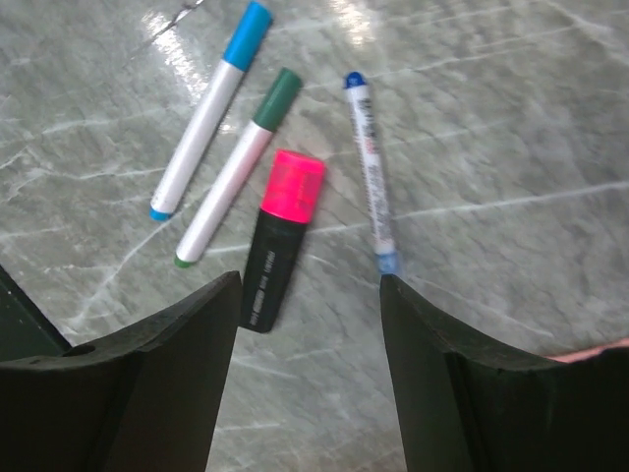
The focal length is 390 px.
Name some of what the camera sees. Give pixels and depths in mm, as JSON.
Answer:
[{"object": "pink-and-black marker", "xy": [282, 241], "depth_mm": 204}, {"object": "thin blue-tipped pen", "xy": [370, 167], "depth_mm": 194}, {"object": "green-capped white pen", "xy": [239, 167], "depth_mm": 202}, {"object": "blue-capped white pen", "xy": [208, 113], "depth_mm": 196}]

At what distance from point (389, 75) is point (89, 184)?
0.177 metres

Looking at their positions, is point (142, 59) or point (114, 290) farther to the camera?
point (114, 290)

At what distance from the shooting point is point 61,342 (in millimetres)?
252

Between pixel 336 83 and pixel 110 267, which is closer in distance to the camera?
pixel 336 83

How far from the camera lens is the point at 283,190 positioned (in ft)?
0.644

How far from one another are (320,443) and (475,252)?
0.164 metres

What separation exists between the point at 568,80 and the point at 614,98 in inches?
0.98

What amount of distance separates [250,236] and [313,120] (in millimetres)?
73

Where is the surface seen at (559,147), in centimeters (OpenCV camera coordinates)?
(12.1, -4.4, 19.5)

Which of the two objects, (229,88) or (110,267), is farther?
(110,267)

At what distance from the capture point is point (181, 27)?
0.631 feet

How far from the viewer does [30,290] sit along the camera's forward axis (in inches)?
9.57

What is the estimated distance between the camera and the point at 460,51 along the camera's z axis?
0.611 feet

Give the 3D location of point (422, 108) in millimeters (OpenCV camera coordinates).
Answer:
(51, -63, 195)

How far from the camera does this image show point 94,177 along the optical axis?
218mm

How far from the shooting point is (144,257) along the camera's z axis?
0.230 meters

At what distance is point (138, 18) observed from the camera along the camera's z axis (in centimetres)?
19.3
